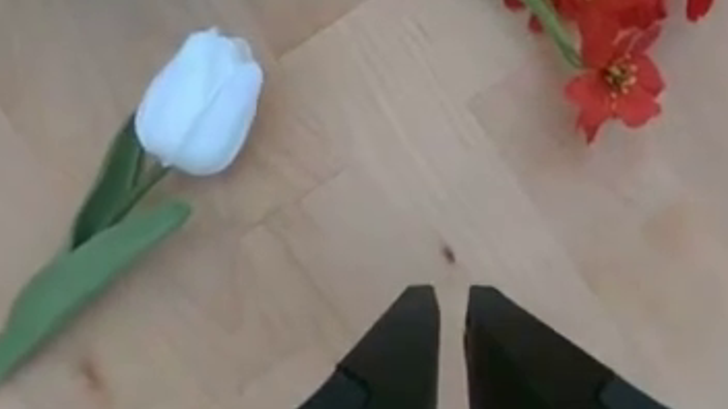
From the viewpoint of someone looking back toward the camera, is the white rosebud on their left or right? Right
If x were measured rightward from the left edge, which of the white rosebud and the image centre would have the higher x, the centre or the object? The centre
